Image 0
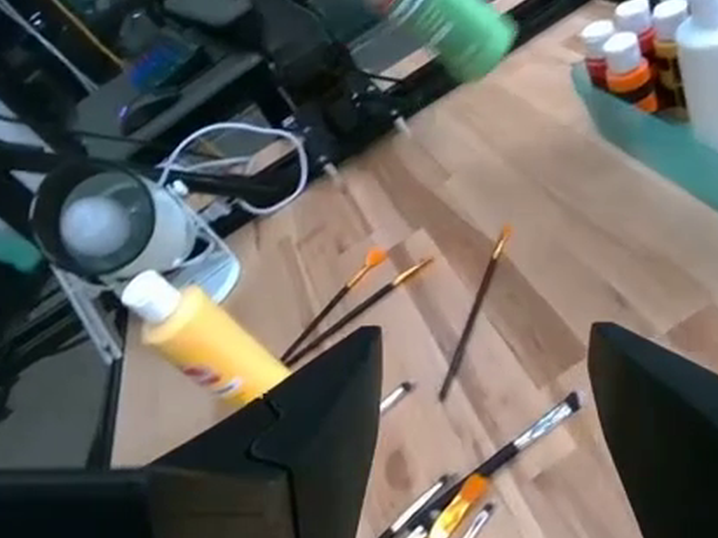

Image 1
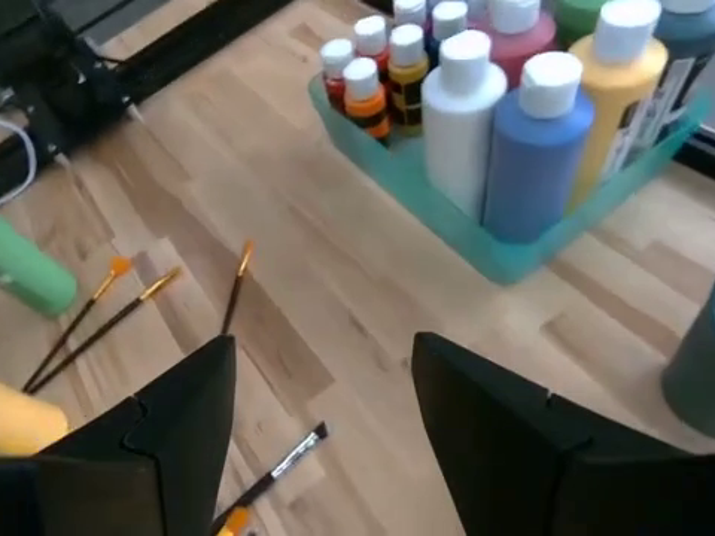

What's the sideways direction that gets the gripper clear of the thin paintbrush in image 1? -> right
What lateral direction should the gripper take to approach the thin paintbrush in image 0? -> right
